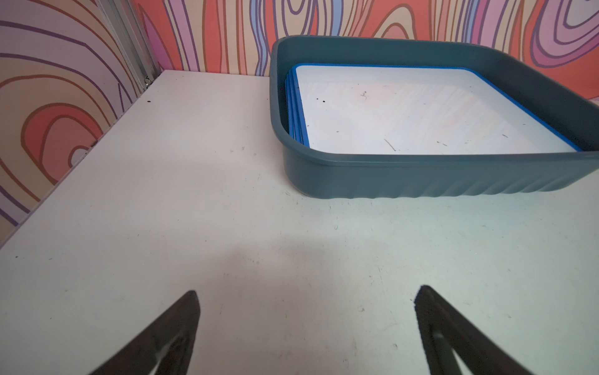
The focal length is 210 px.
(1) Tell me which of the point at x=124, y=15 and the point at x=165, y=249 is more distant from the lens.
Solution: point at x=124, y=15
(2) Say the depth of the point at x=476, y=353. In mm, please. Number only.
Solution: 62
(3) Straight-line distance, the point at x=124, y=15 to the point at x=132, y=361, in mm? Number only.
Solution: 460
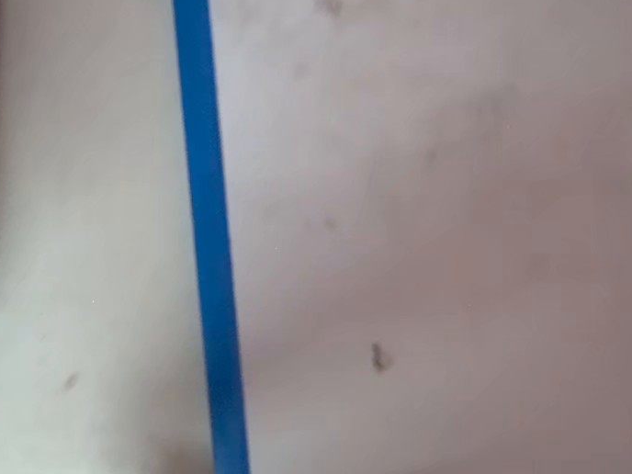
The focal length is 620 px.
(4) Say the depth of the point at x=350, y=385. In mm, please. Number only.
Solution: 100
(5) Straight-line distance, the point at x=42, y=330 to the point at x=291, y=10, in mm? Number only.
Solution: 71
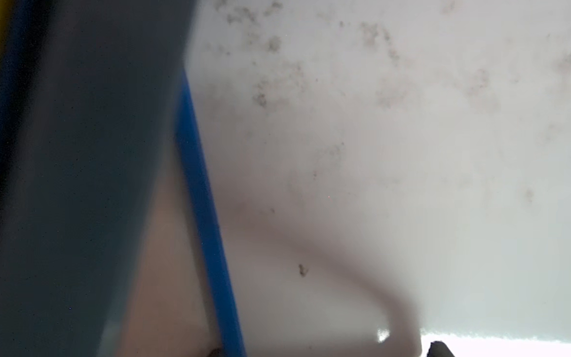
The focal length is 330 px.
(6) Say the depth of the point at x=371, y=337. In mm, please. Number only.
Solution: 101
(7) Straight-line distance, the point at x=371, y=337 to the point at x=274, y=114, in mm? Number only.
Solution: 71
